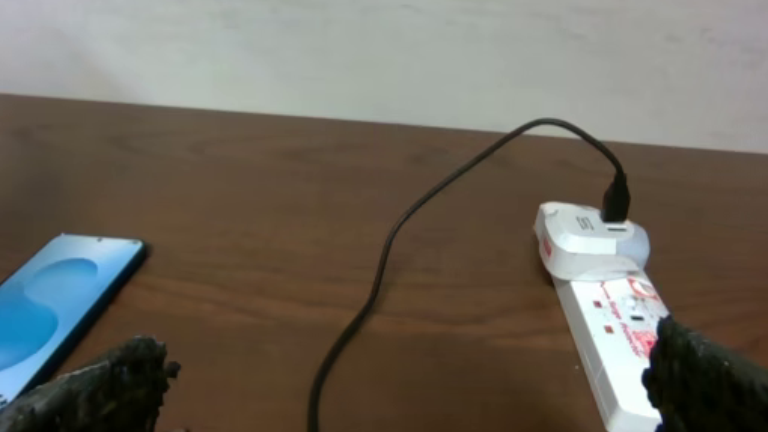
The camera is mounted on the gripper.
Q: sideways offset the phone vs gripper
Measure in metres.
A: 0.222 m left.
